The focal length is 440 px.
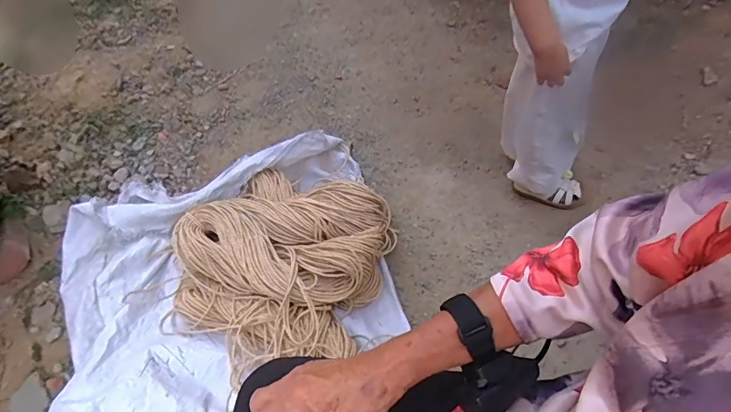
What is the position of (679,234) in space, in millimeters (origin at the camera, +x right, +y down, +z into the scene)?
(203, 18, 281)

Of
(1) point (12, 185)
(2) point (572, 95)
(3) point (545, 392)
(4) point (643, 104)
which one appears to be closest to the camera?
(3) point (545, 392)

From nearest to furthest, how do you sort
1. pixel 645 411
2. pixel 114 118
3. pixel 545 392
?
pixel 645 411, pixel 545 392, pixel 114 118

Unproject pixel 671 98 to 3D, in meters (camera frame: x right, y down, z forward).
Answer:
(0.793, -0.276, 1.136)

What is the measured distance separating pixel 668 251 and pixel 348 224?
0.741m

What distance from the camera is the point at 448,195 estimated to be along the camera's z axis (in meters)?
1.162

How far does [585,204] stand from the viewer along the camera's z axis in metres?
1.050

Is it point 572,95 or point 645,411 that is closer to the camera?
point 645,411

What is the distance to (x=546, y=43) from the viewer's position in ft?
2.284

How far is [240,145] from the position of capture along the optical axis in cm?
143.4

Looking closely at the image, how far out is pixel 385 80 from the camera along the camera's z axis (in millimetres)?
1514

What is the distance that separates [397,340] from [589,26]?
62.3cm

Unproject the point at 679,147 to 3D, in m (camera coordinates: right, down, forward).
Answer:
(0.776, -0.144, 1.077)

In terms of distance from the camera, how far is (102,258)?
1.110m

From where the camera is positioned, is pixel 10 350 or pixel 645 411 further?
pixel 10 350

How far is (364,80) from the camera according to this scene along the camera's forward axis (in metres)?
1.527

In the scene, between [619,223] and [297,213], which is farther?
[297,213]

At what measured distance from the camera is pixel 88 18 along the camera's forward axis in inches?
77.43

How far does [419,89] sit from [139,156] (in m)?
0.913

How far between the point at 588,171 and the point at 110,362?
45.48 inches

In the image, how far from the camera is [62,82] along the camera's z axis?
1662 millimetres

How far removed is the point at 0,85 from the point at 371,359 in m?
1.999

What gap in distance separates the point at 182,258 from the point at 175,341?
0.179m
